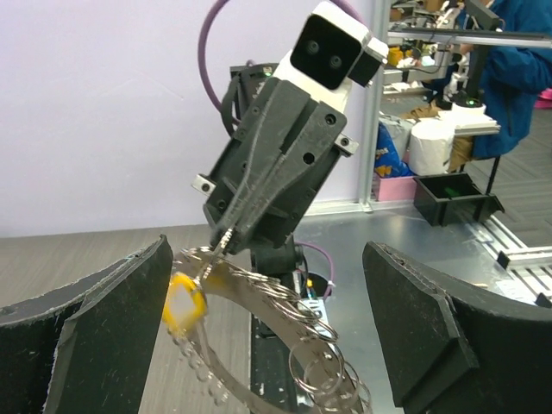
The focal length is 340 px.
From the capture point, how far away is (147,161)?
0.804 meters

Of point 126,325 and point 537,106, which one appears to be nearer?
point 126,325

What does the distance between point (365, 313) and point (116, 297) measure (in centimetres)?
56.8

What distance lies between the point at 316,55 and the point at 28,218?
3.036 feet

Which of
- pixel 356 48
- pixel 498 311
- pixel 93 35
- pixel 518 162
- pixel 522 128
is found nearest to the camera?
pixel 498 311

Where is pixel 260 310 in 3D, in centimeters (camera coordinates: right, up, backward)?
(-0.8, -5.1, -17.1)

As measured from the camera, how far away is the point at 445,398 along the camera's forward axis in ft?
0.276

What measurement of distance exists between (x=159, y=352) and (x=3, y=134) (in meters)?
0.608

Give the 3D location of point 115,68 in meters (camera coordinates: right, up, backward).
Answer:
(-0.335, 0.291, -0.696)

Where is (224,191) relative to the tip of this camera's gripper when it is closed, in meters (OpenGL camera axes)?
(-0.031, 0.030, -0.077)

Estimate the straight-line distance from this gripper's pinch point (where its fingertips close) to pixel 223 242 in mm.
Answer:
21

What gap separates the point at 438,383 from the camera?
8.6 cm

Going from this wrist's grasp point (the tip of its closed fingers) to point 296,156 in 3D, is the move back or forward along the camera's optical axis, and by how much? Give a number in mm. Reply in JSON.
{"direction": "forward", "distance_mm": 51}

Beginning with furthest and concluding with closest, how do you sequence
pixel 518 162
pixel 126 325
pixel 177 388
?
pixel 518 162 > pixel 177 388 > pixel 126 325

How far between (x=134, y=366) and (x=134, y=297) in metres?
0.022

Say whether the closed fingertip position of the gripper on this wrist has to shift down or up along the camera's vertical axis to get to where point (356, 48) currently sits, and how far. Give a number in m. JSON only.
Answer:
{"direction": "up", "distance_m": 0.120}

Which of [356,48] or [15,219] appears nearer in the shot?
[356,48]

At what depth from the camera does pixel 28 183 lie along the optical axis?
31.92 inches

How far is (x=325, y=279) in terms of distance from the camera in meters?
0.673

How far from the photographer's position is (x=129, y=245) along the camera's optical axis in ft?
2.644

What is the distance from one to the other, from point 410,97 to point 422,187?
101.0 centimetres

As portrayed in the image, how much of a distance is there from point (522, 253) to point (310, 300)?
1.436 feet

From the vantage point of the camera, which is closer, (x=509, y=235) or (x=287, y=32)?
(x=287, y=32)

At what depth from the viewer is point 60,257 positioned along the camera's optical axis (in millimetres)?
778

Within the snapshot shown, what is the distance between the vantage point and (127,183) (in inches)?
32.64

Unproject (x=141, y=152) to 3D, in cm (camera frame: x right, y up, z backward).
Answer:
(-31.8, 13.3, -79.2)

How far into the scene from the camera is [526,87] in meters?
1.118
